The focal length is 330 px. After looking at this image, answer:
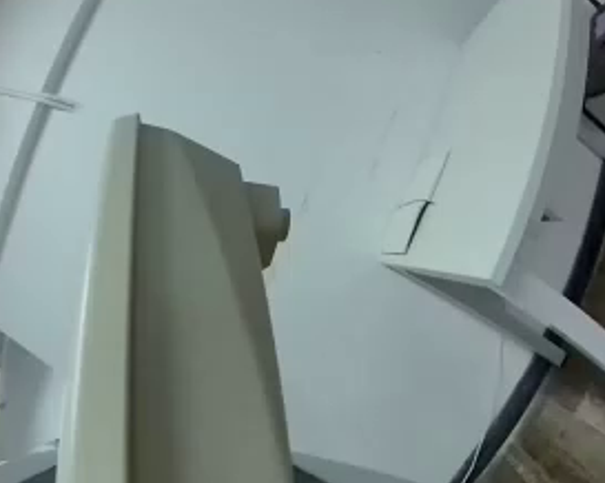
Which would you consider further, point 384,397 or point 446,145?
point 384,397

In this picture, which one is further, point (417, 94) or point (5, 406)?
point (5, 406)

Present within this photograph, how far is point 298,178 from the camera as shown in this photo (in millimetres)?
1156

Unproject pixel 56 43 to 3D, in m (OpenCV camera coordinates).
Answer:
(-0.943, -0.898, 1.061)

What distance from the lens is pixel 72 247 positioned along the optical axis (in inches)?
43.80

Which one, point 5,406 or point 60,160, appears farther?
point 5,406

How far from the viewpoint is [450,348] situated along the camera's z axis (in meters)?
1.15

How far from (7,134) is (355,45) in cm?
143.9

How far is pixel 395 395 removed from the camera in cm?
114.6

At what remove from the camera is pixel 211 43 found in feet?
3.79

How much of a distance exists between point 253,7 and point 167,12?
1.127 ft

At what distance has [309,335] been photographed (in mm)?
1145

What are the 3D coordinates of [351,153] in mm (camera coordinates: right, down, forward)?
(167, -288, 1165)

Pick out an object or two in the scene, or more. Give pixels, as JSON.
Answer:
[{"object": "thin cream wedge", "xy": [169, 477]}]

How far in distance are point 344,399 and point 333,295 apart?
370 mm

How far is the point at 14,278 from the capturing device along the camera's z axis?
1093 millimetres

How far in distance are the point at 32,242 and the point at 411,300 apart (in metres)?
1.50

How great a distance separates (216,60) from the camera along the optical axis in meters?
1.15
